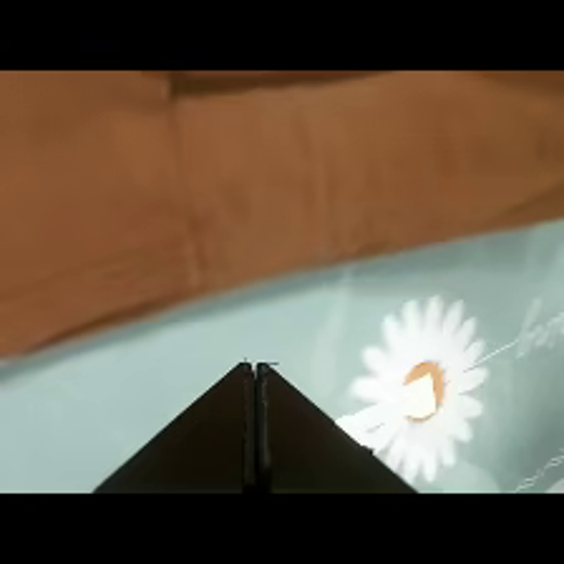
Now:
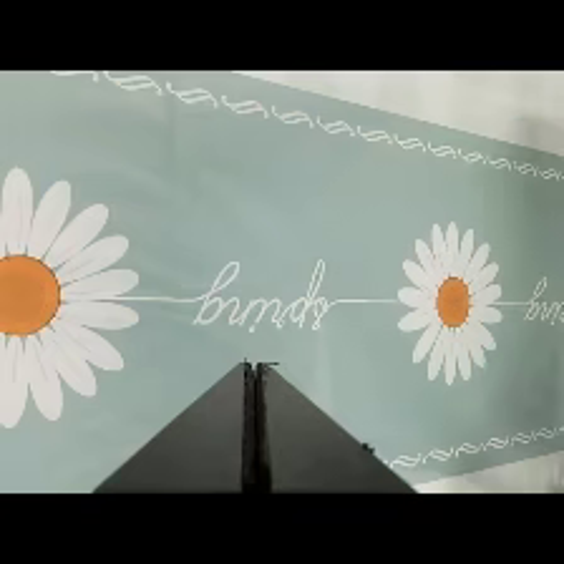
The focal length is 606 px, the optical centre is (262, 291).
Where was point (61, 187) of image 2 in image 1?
out of view
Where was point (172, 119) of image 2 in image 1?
out of view
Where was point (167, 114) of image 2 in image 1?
out of view
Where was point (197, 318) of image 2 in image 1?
out of view
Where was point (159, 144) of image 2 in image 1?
out of view
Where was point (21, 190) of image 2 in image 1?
out of view
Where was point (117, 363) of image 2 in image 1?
out of view
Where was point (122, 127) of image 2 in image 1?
out of view
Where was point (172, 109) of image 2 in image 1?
out of view
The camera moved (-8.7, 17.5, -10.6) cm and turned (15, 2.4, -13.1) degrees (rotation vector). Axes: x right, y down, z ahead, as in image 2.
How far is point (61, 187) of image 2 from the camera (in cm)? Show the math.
In image 1: out of view, so can't triangulate
Estimated depth ≈ 30.2 cm
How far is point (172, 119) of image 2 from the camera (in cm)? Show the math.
In image 1: out of view, so can't triangulate
Estimated depth ≈ 33.6 cm
